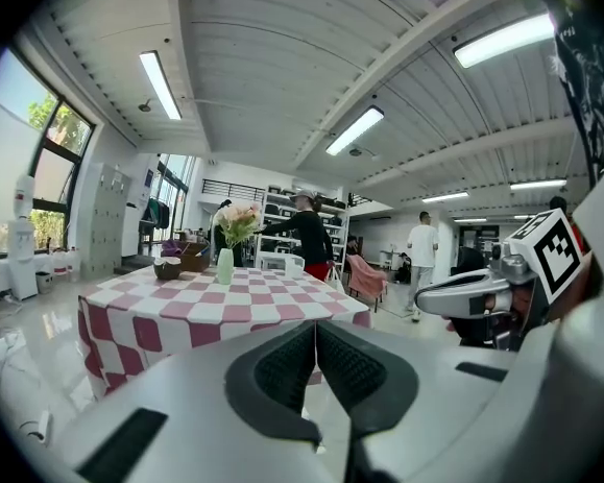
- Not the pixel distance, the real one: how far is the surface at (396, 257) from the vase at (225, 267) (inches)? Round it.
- about 217 in
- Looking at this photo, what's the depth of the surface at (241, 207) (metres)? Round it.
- about 0.56 m
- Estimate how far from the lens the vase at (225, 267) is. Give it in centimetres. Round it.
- about 52 cm
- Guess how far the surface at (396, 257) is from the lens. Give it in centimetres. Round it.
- about 477 cm
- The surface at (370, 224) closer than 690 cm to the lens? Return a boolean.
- true
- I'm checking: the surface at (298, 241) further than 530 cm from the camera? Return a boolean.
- false
